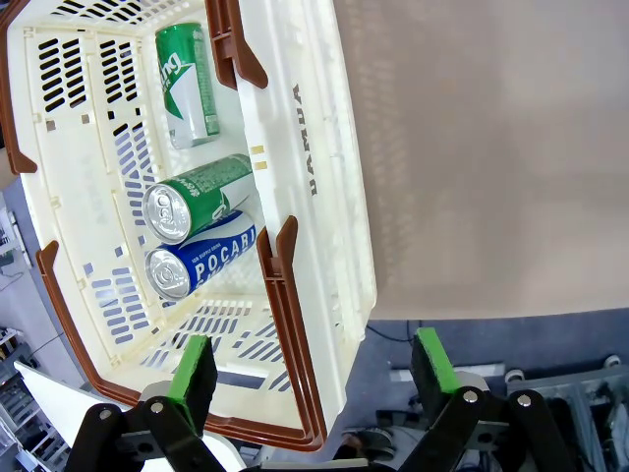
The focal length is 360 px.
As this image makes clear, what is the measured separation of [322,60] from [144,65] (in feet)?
0.83

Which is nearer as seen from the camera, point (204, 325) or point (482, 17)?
point (482, 17)

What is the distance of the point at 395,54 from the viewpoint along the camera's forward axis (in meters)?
0.29

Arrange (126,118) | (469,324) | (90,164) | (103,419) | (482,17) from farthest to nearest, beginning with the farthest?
(469,324), (126,118), (90,164), (482,17), (103,419)

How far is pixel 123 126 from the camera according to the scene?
347 millimetres

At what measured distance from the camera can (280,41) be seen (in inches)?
6.40

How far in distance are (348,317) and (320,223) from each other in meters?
0.09

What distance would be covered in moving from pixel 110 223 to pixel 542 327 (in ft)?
4.89

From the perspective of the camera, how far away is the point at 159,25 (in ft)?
1.12

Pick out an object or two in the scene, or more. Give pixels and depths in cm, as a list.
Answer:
- basket (324, 197): 25.0 cm
- blue can (201, 260): 31.0 cm

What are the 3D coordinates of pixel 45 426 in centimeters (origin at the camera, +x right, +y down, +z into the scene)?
(-397.8, 273.2, 370.4)

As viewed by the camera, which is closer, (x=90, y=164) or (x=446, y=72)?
(x=446, y=72)

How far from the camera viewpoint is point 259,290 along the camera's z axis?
17.11 inches

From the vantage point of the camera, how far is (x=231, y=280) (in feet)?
1.45

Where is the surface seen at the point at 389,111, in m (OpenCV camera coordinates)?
(0.072, -0.123, 0.315)

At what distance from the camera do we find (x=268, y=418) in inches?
9.33

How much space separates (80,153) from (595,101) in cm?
50.2

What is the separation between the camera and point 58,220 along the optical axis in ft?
0.89
